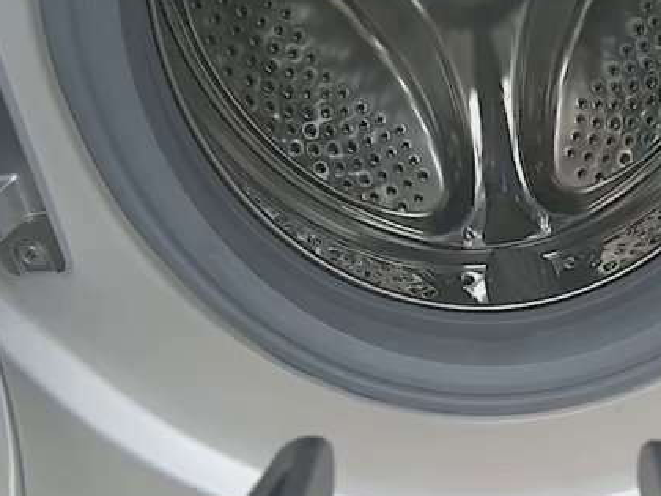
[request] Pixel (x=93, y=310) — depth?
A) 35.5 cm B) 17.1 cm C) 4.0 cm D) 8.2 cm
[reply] A) 35.5 cm
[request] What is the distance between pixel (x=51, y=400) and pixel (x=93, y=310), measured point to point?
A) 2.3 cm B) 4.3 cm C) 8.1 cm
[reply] B) 4.3 cm
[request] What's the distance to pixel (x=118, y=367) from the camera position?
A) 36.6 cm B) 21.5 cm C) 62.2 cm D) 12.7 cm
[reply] A) 36.6 cm
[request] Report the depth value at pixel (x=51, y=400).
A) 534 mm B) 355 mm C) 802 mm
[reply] B) 355 mm
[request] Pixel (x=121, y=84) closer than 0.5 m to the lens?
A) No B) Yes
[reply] B) Yes
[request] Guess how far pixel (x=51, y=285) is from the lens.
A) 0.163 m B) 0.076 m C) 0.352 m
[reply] C) 0.352 m
